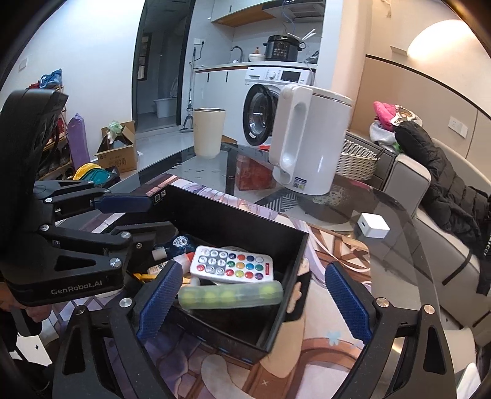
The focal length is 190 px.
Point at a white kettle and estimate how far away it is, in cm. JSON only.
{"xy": [312, 117], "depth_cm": 30.4}
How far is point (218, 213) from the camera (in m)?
0.20
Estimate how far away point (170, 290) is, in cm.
8.5
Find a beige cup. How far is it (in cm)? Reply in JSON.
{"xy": [208, 121], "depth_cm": 40.3}
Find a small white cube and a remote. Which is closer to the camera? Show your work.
Small white cube: at (372, 225), depth ~ 29.5 cm
Remote: at (212, 263), depth ~ 18.6 cm
Comparison: 18.6 < 29.5
Closer to the camera: remote
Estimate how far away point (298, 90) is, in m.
0.25
